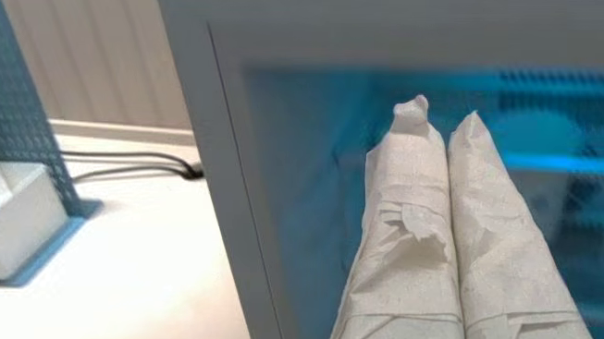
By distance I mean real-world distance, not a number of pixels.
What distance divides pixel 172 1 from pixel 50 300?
26.21 inches

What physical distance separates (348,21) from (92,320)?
655 millimetres

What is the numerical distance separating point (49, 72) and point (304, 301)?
0.965 metres

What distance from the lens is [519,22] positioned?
21.5 cm

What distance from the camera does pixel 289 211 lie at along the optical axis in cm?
34.3

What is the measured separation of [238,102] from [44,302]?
0.647 m

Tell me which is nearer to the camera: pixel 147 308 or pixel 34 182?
pixel 147 308

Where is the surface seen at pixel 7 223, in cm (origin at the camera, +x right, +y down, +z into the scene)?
(-38.6, 7.4, 86.0)

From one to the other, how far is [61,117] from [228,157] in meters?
1.024

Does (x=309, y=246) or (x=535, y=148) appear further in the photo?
(x=535, y=148)

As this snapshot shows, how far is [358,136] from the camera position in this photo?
423 mm

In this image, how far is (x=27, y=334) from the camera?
2.556 feet

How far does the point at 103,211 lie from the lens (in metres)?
0.992

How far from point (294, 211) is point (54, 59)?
37.44 inches

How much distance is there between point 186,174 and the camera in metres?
1.053

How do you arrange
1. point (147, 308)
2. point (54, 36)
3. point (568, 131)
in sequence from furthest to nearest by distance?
point (54, 36), point (147, 308), point (568, 131)

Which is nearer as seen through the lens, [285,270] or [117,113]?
[285,270]

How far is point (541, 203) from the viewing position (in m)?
0.433

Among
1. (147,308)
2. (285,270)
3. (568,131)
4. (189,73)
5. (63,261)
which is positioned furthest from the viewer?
(63,261)

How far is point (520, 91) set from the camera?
1.495 feet

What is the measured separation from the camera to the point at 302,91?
0.339m

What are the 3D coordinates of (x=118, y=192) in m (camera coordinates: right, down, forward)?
(-0.294, 0.039, 1.034)

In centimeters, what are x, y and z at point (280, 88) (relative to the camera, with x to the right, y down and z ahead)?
(-1.0, -4.2, 31.6)
